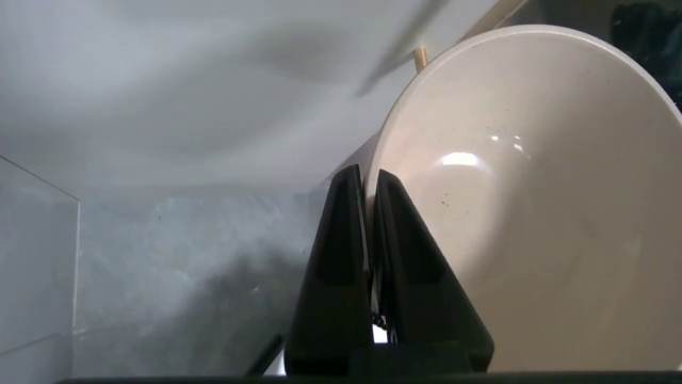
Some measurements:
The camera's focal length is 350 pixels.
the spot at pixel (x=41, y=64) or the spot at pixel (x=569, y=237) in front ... the spot at pixel (x=569, y=237)
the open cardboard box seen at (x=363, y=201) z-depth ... no open cardboard box visible
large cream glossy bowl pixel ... (x=533, y=213)
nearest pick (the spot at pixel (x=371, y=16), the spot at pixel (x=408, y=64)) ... the spot at pixel (x=371, y=16)
